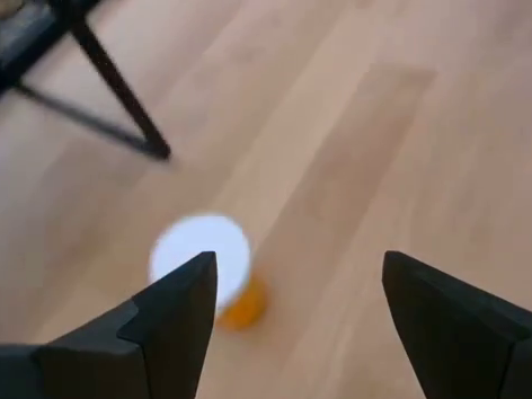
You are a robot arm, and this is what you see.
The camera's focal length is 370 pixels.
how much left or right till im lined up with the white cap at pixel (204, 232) 3.6 cm to the left
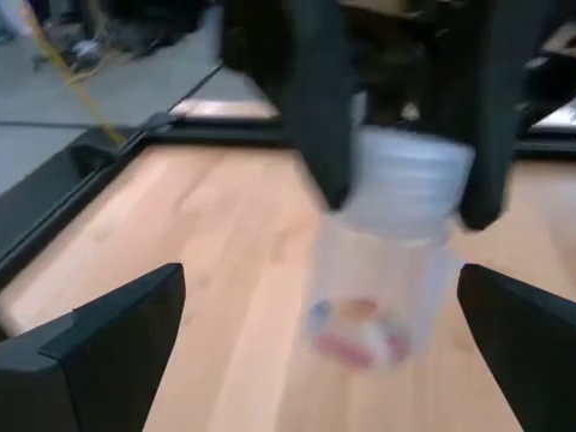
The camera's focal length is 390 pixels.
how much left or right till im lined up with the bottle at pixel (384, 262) 1.4 cm to the right
